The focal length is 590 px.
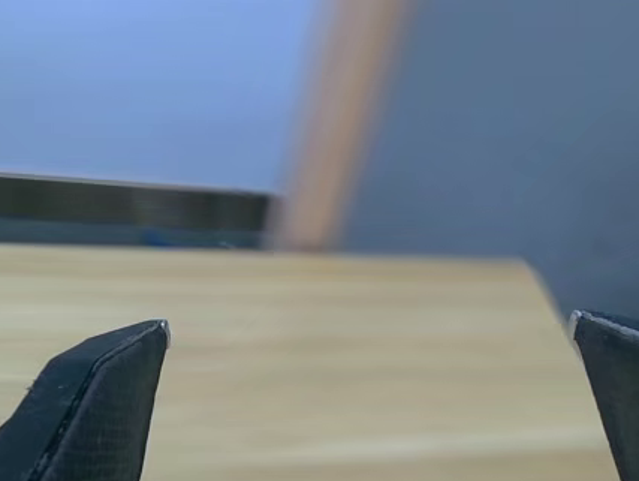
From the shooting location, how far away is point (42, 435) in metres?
0.06

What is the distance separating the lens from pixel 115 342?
85 millimetres

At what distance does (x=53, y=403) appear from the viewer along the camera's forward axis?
67mm

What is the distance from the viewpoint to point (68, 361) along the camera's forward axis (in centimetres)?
7.6

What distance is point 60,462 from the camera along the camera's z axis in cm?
6.2
